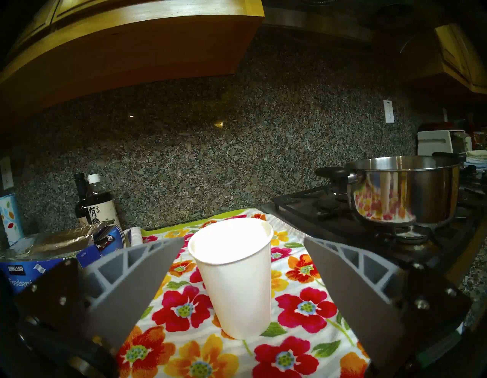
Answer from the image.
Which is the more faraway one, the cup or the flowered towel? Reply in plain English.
In this photo, of the cup and the flowered towel, the more distant one is the flowered towel.
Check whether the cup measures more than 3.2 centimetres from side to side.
Yes
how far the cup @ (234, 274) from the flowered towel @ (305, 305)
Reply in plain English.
Straight-line distance, the cup to the flowered towel: 12.2 centimetres.
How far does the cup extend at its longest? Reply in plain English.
Measured end to end, the cup is approximately 12.4 centimetres.
